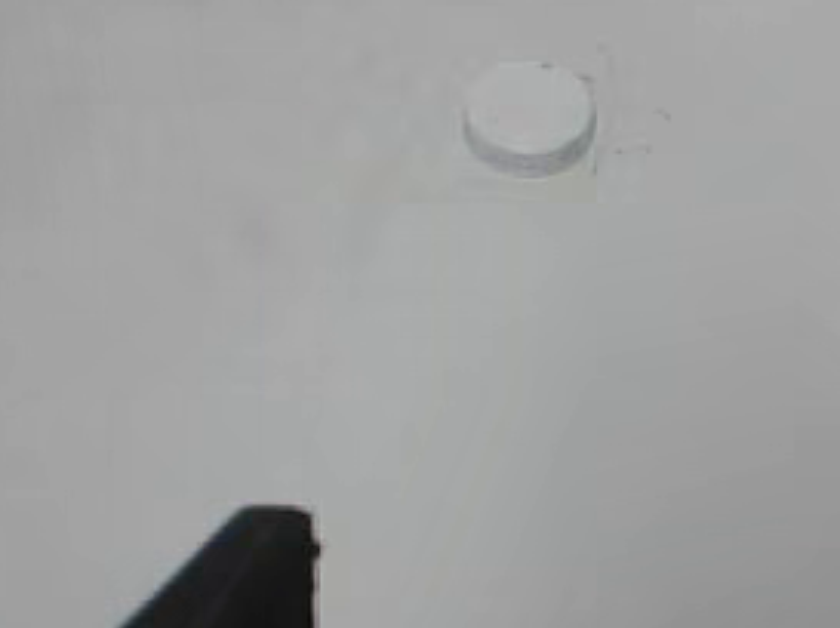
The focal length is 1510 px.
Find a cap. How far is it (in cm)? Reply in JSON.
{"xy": [527, 121], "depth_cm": 44.7}
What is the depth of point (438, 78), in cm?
46.0
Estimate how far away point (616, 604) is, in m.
0.360
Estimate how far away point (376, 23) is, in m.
0.473
